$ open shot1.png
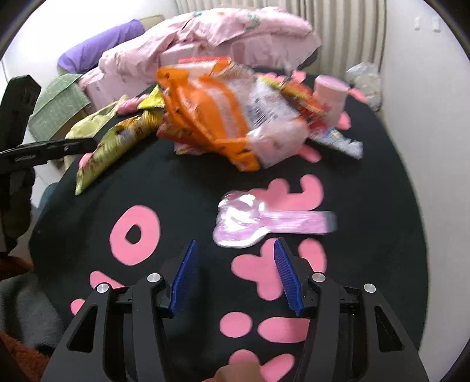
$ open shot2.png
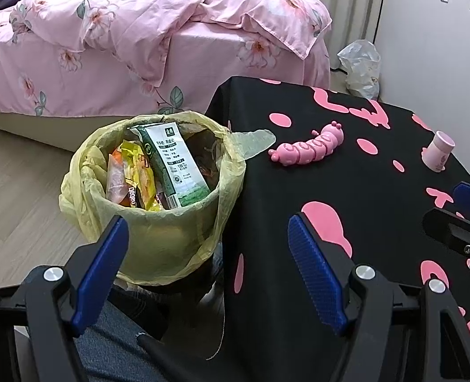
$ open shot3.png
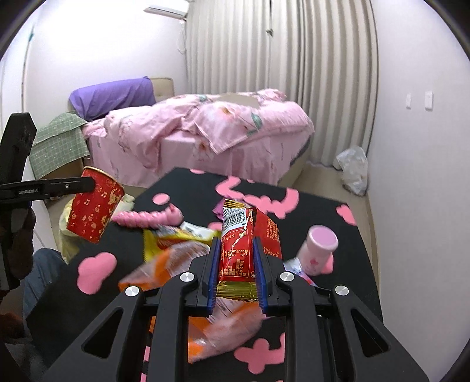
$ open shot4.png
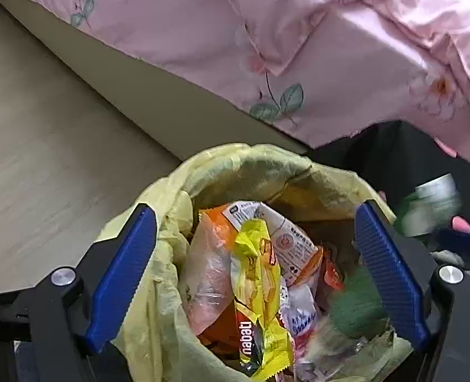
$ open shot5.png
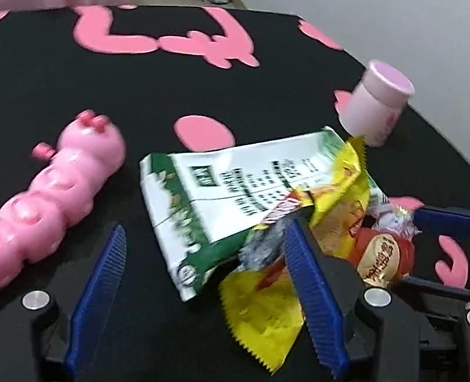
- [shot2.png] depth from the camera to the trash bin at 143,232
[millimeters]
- approx. 301 mm
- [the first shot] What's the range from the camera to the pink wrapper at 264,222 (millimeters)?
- approx. 147 mm
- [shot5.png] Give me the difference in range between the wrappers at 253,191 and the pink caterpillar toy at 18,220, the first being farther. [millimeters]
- approx. 56 mm
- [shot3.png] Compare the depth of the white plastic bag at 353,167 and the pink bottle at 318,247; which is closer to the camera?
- the pink bottle
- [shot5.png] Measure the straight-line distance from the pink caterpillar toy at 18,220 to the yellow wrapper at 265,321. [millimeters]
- approx. 122 mm
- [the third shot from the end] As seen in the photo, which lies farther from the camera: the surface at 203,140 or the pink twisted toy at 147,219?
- the surface at 203,140
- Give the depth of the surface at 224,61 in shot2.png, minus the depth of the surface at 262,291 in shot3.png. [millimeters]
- 555 mm
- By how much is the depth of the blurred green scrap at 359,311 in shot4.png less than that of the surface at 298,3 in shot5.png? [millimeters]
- 916 mm
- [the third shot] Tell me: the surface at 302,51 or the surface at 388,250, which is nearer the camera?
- the surface at 388,250
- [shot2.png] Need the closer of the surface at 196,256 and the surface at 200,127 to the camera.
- the surface at 196,256
